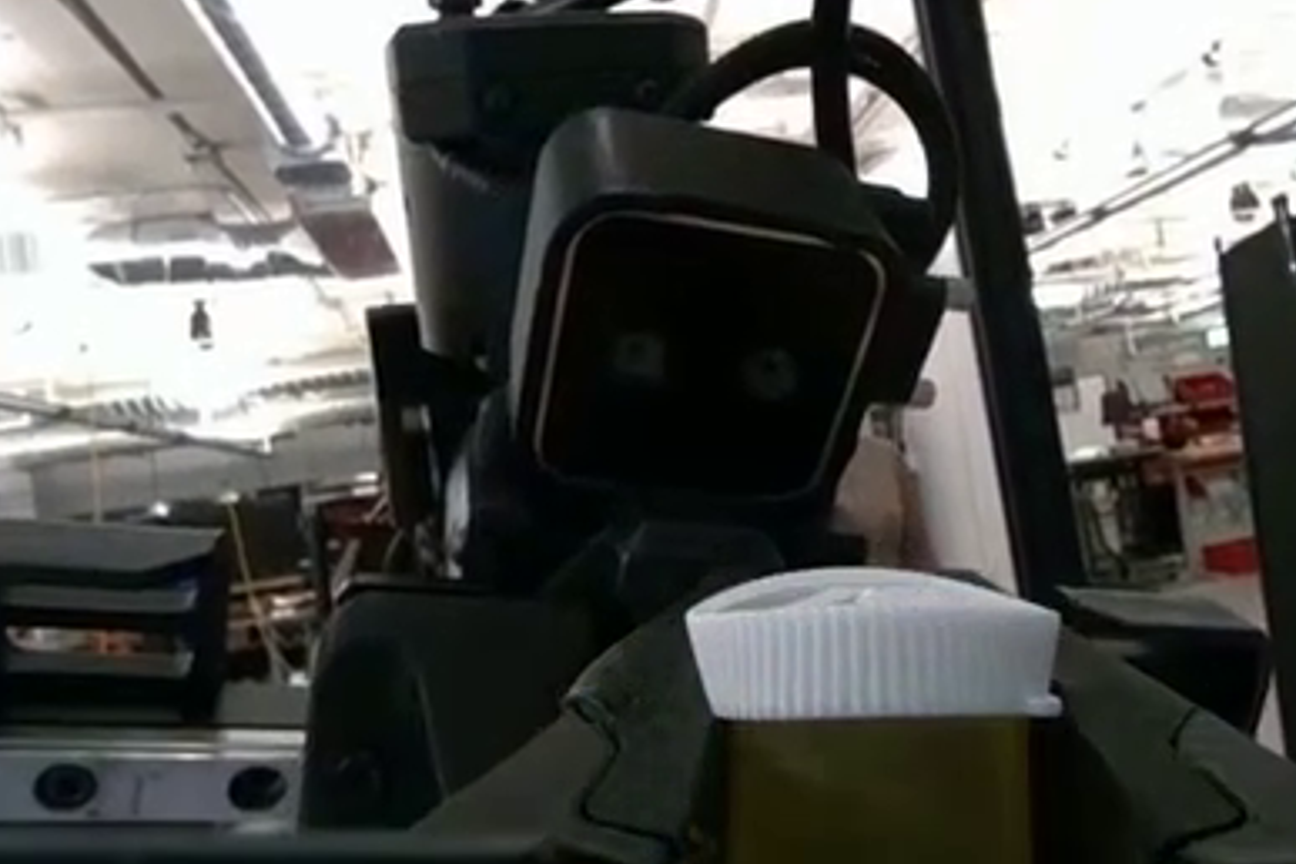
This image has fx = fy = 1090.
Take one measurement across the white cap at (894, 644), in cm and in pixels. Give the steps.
Physical size ~ 2.7 cm
Edges: (694, 644), (1053, 644)
Size in pixels = 1053 - 694 = 359 px
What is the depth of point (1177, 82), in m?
4.52
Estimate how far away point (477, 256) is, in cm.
20.7
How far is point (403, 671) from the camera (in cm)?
12.2
